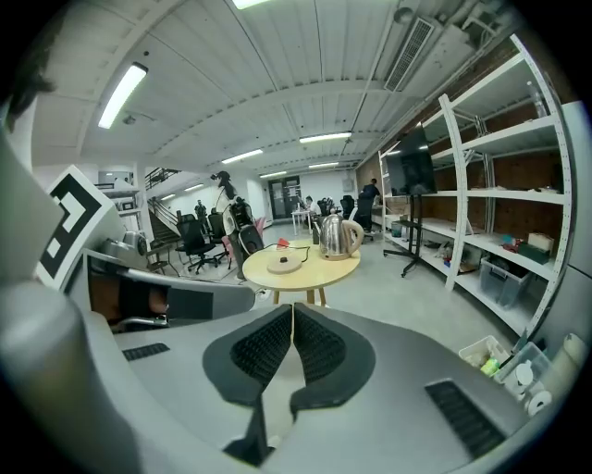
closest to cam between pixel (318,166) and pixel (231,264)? pixel (231,264)
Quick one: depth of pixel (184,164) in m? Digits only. 3.50
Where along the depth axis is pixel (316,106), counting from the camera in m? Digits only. 2.19
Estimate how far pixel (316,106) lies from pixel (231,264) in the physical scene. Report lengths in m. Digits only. 3.59
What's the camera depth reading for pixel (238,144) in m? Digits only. 3.40
